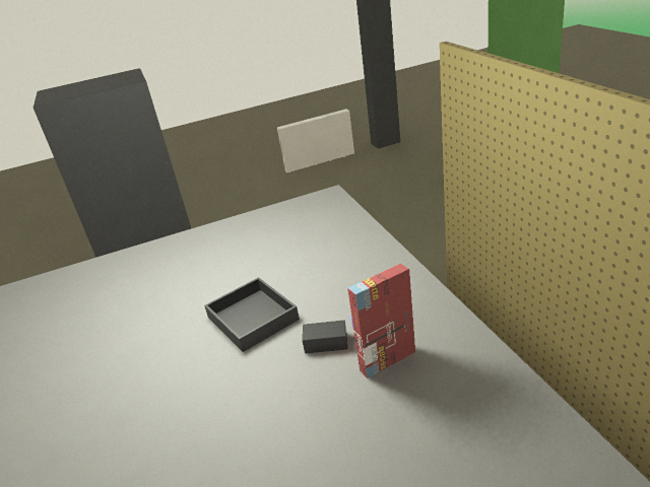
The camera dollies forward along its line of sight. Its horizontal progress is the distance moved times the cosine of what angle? 31°
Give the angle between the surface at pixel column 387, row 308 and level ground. 90°
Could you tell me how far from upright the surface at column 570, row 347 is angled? 0°
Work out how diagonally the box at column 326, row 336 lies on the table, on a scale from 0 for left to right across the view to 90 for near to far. 0°
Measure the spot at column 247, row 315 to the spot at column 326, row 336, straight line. 19.7 centimeters
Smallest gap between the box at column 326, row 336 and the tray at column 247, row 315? 5.0 centimeters
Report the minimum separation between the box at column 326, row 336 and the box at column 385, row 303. 5.5 centimeters
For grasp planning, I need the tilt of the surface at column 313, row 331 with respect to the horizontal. 0°
